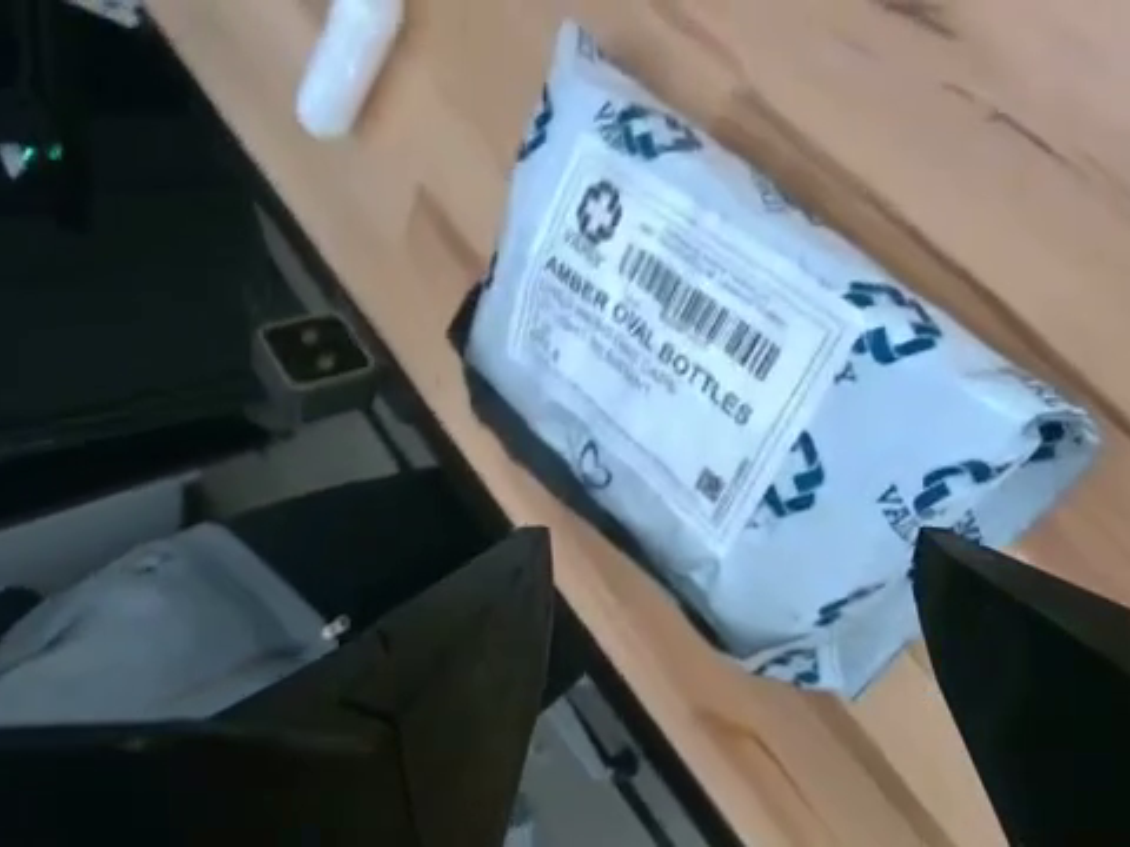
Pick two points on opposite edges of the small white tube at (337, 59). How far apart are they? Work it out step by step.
Real size ~ 2.9 cm
Endpoints: (313, 49), (376, 76)
Size in pixels = sqrt((376 - 313)**2 + (76 - 49)**2) = 69 px
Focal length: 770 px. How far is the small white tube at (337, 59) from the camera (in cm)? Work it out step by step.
Depth = focal length * real size / size in pixels = 770 * 2.9 / 69 = 32.4 cm
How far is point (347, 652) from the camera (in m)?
0.068
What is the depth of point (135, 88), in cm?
54.6
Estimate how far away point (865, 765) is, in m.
0.254
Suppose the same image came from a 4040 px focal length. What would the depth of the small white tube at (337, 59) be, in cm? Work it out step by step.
Depth = focal length * real size / size in pixels = 4040 * 2.9 / 69 = 169.8 cm
